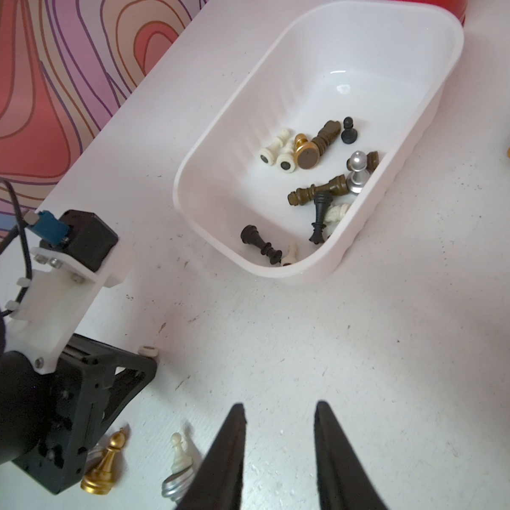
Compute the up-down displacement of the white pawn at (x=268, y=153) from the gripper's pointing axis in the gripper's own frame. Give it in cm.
It's 4.1 cm up.

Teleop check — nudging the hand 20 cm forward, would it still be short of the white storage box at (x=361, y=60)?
yes

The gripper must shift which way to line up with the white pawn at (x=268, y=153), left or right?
Pretty sure it's left.

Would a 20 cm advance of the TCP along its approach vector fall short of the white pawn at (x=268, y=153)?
yes

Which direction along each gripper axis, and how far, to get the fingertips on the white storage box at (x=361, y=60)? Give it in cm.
Go 8.2 cm right, 12.4 cm up and 29.4 cm forward.

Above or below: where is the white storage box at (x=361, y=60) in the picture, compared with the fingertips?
In the picture, the white storage box at (x=361, y=60) is above the fingertips.

